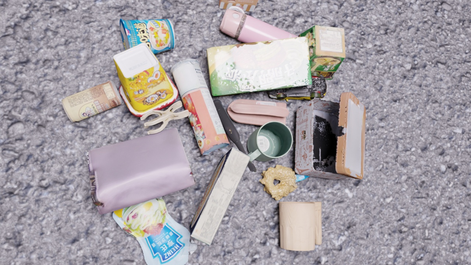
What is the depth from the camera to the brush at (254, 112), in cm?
81.5
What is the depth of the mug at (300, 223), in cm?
79.3
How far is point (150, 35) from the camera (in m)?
0.740
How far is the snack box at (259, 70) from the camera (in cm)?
80.5
